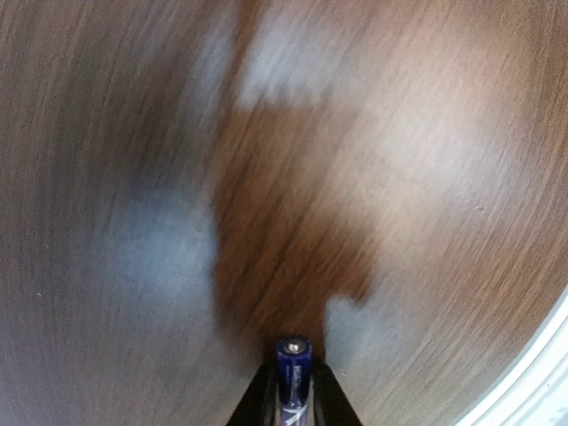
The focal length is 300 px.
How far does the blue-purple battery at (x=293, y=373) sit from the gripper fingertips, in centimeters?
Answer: approx. 1.3 cm
